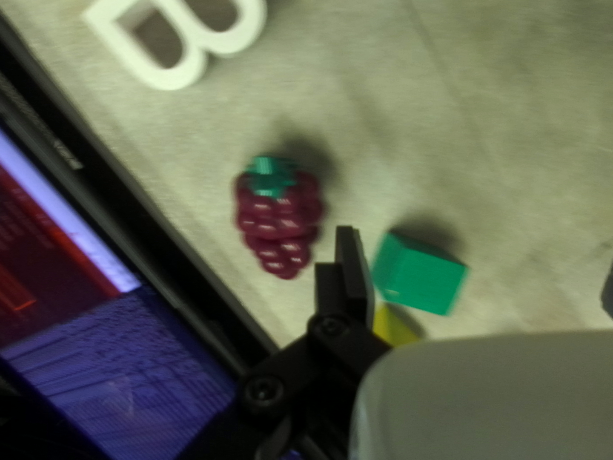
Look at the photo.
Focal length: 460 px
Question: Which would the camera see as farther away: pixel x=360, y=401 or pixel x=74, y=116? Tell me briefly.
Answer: Pixel x=74, y=116 sits farther back.

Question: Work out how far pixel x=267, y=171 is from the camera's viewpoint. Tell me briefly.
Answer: About 8.4 inches from the camera.

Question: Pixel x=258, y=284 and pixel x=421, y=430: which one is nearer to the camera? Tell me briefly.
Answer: Pixel x=421, y=430 sits closer.

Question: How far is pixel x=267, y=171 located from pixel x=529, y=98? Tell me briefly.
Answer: About 6.3 inches.

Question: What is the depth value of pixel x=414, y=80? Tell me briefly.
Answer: The camera is 9.8 inches from pixel x=414, y=80.

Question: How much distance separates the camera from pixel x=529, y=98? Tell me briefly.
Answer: Its depth is about 10.3 inches.

